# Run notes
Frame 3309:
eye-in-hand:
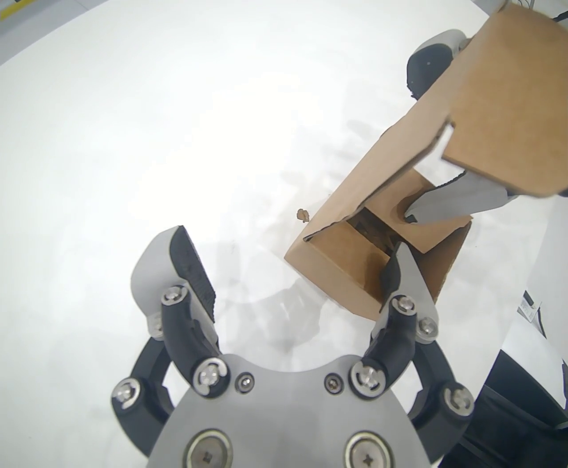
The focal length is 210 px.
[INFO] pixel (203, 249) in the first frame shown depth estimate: 175 mm
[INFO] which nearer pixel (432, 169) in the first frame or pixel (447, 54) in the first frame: pixel (447, 54) in the first frame
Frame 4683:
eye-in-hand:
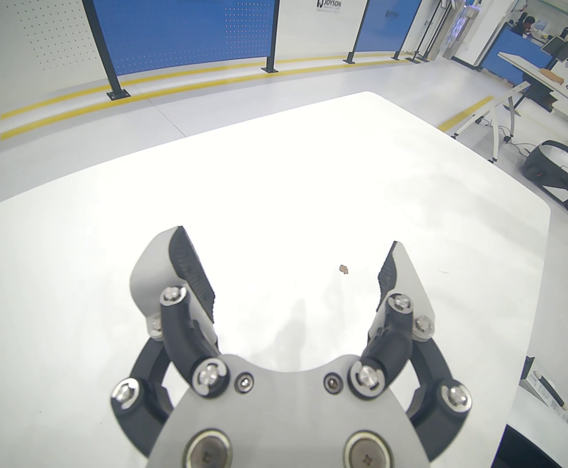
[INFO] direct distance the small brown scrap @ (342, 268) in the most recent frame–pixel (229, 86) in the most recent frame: 2149 mm
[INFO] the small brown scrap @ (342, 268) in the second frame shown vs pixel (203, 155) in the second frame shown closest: the small brown scrap @ (342, 268) in the second frame shown
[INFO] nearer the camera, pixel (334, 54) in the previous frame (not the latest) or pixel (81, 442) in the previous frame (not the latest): pixel (81, 442) in the previous frame (not the latest)
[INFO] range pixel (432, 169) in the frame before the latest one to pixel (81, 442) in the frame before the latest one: 396 mm
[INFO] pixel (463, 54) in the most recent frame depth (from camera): 4009 mm
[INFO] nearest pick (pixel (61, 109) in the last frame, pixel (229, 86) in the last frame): pixel (61, 109) in the last frame
